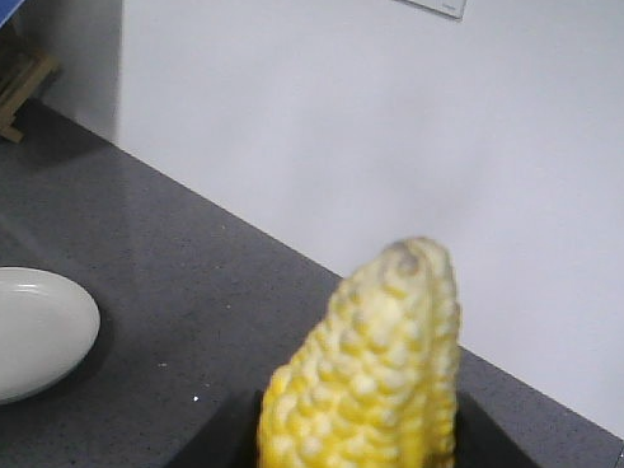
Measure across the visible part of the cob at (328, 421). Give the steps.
Physical size ≈ 3.1 cm
Edge pixels: (262, 414), (453, 434)
Size in pixels = √((453 − 262)² + (434 − 414)²) = 192 px
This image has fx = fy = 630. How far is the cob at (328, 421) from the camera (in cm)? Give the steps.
Distance = focal length × physical size / size in pixels = 630 × 3.1 / 192 = 10.2 cm
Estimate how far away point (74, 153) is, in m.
0.996
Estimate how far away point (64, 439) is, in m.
0.585
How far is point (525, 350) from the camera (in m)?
0.741
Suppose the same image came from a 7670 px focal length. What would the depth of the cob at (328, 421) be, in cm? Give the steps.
Distance = focal length × physical size / size in pixels = 7670 × 3.1 / 192 = 123.8 cm
